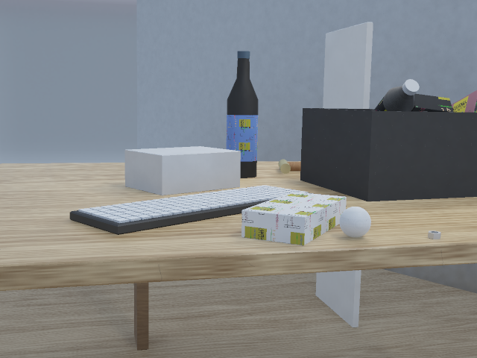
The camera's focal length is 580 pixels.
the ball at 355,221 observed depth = 78.0 cm
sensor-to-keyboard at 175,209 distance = 88.8 cm
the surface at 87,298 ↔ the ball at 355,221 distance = 276.2 cm
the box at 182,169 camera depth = 114.2 cm
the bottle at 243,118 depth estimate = 137.6 cm
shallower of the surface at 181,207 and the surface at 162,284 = The surface at 181,207
